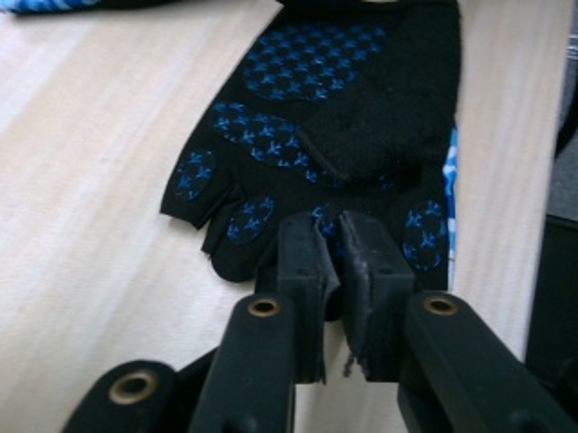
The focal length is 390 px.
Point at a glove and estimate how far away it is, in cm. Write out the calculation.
Pixel: (261, 170)
Endpoints: (193, 136), (447, 145)
Span in pixels = sqrt((447 - 193)^2 + (145 - 136)^2) = 254 px
True span: about 8.4 cm
Distance from the camera = focal length * true span / span in pixels = 390 * 8.4 / 254 = 12.9 cm
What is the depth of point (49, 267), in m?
0.124
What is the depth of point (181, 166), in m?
0.129
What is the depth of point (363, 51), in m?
0.146
